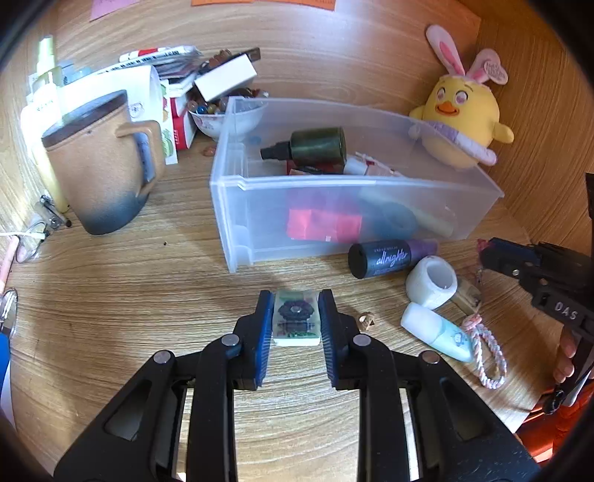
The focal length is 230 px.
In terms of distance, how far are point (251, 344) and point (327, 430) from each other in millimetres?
80

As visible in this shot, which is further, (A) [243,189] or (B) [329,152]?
(B) [329,152]

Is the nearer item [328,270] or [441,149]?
[328,270]

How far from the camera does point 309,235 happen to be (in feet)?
0.494

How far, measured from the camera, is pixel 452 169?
0.726 feet

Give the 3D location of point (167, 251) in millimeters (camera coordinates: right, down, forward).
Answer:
(-104, 9, 163)

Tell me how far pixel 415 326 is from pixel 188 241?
0.603 ft

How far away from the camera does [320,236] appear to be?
154 millimetres

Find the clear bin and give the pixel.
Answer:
[334,193]

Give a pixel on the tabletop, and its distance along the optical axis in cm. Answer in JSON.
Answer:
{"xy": [148, 281], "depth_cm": 14.3}

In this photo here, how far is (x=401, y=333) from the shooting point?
0.139 meters

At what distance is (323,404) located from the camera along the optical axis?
10.6 centimetres

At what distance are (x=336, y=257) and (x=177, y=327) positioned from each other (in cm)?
12.8

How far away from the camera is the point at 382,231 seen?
0.165m

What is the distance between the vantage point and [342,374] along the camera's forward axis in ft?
0.217

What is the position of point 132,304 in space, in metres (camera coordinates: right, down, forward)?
(-0.119, 0.047, 0.128)

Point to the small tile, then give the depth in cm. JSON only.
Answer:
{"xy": [296, 319], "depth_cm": 11.8}

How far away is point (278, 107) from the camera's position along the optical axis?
0.710 ft

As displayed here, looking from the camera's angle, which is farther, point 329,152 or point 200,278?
point 329,152

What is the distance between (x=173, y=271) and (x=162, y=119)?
0.182m
